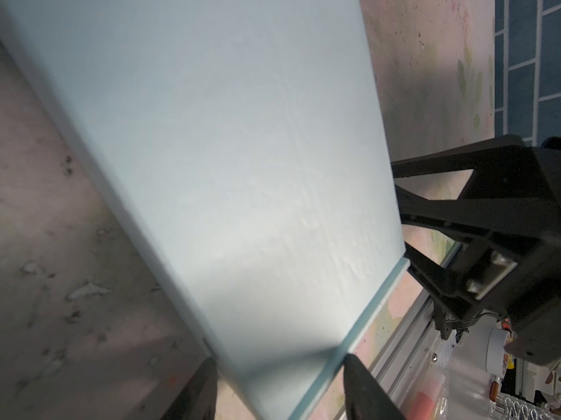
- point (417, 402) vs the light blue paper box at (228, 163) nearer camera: The light blue paper box at (228, 163).
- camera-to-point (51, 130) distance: 6.9 cm.
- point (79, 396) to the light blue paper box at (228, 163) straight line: 8.4 cm.
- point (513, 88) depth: 47.8 cm.
